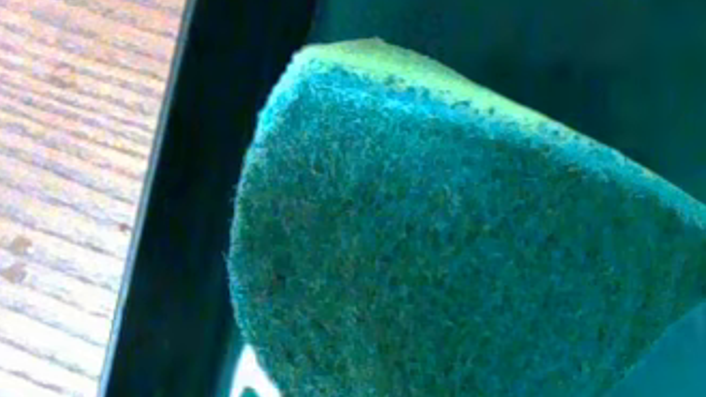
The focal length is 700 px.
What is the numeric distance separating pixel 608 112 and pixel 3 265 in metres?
0.12

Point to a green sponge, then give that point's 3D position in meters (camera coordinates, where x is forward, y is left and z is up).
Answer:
(445, 282), at (0.079, -0.011, -0.010)

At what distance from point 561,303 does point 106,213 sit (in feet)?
0.33

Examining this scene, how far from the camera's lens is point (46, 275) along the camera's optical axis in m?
0.15

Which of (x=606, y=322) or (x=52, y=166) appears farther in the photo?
(x=52, y=166)

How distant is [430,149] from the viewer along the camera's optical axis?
7.9 cm

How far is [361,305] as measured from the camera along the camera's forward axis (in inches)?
3.27

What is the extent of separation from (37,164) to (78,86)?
0.059 ft

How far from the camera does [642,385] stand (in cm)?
12.9

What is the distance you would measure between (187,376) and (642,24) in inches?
4.39

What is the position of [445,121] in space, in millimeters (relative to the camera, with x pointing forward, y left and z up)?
(79, -11, 9)

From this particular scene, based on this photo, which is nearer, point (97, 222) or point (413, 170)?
point (413, 170)

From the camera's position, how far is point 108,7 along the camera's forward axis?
14.2 centimetres

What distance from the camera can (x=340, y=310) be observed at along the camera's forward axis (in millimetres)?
85

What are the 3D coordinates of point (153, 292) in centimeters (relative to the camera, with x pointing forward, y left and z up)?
(13.6, 3.7, -1.8)

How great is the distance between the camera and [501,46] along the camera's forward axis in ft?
0.42

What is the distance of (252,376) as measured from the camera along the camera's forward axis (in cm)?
14.4
